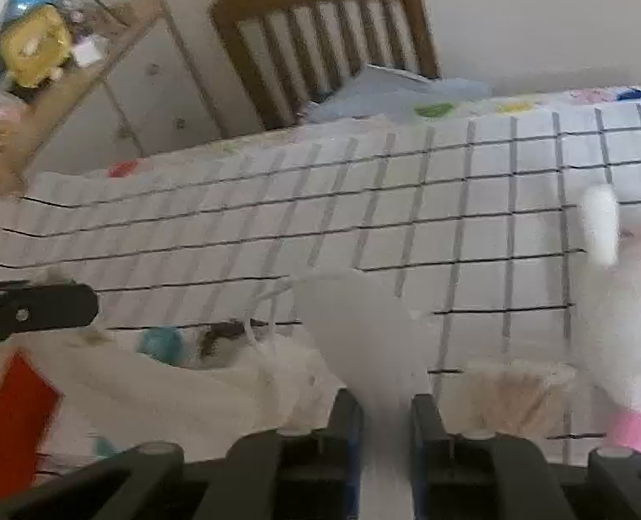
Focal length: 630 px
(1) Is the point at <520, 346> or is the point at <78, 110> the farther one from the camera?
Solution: the point at <78, 110>
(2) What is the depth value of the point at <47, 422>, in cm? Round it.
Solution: 45 centimeters
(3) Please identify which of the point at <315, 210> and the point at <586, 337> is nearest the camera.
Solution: the point at <586, 337>
